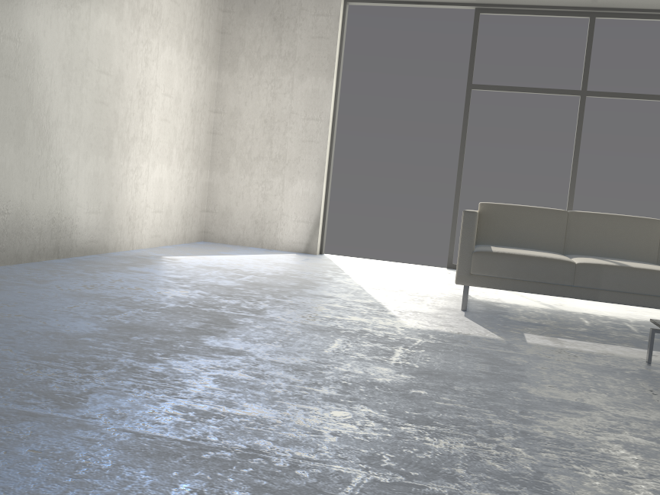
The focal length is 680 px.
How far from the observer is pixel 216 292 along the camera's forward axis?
149 inches

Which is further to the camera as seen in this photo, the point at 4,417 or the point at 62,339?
the point at 62,339

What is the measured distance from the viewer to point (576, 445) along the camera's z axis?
6.08 ft

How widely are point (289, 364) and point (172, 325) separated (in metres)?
0.69

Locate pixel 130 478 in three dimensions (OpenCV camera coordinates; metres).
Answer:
(-0.41, 0.47, 1.38)

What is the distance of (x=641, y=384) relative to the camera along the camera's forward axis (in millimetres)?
2630

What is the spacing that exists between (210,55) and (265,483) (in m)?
5.72

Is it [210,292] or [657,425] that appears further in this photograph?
[210,292]

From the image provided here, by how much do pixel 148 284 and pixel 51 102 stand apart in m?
1.40

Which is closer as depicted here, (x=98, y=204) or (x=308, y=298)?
(x=308, y=298)

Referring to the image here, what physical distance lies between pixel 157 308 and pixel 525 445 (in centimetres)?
191

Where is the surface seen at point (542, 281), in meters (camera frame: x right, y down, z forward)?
(1.21, 0.20, 3.88)

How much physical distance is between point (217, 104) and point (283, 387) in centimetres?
509

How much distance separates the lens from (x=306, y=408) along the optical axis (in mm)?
1932

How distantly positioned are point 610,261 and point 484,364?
5.46 feet

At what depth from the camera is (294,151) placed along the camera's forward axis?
6.61 m

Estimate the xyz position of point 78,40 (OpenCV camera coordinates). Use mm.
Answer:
(-1659, -1372, 4431)

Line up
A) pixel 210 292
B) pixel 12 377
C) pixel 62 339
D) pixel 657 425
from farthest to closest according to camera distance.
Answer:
pixel 210 292 → pixel 62 339 → pixel 657 425 → pixel 12 377

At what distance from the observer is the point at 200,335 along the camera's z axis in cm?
271

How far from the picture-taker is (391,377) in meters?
2.36

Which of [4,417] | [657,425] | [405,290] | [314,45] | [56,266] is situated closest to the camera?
[4,417]

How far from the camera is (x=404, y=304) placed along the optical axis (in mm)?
4021

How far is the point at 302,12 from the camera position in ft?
21.4
